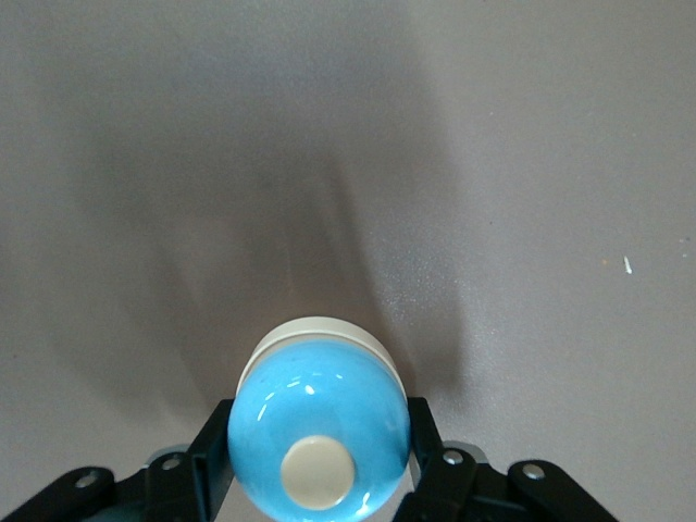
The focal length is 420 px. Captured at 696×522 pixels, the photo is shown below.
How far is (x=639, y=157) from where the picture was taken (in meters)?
0.14

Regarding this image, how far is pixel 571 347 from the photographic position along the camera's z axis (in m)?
0.15

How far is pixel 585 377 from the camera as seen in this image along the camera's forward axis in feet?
0.50

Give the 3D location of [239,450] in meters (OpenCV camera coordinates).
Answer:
(-0.032, 0.054, 0.120)

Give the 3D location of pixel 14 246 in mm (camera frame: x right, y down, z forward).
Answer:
(-114, -6, 141)

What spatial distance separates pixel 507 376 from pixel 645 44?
12.1 centimetres

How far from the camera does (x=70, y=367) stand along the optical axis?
0.15 meters

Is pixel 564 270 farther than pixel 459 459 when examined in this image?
Yes

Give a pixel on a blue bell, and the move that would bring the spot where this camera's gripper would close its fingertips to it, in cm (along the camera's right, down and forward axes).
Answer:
(318,433), offset (0.2, -1.4, -5.1)

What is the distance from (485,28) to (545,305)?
0.10m

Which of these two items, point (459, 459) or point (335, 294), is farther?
point (335, 294)

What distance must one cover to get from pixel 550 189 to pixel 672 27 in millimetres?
64

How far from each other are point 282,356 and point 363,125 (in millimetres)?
78

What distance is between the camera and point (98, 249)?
142mm

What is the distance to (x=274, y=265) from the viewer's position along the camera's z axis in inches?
5.65

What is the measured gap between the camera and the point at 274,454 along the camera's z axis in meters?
0.12

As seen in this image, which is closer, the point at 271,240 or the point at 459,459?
the point at 459,459

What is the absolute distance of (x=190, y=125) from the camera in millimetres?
137
